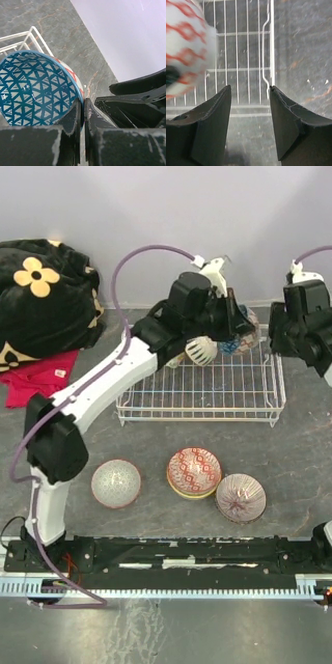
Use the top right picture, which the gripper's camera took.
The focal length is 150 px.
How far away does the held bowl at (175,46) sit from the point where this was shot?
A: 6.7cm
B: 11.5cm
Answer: B: 11.5cm
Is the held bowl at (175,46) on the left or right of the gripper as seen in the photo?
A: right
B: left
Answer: B: left
